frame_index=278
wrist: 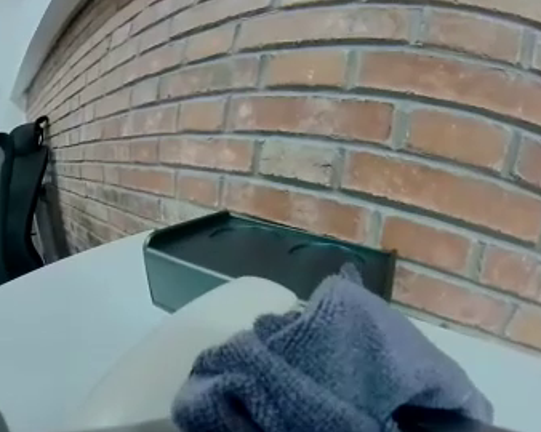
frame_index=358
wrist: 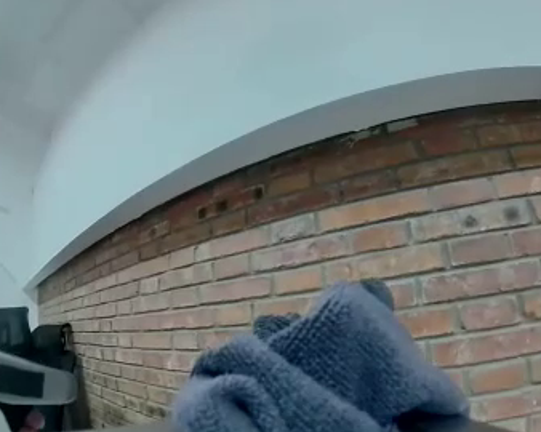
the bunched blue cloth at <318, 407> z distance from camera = 51mm
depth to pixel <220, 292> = 603mm
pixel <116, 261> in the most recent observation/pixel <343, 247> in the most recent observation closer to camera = pixel <343, 247> in the most recent observation
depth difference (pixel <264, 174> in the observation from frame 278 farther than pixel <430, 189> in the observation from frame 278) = 121mm
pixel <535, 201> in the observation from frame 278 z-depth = 157mm
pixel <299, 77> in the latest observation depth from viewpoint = 490mm
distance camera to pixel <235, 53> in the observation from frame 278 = 345mm
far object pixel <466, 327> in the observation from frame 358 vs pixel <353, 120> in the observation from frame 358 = pixel <353, 120> in the observation from frame 358
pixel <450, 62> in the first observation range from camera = 194mm
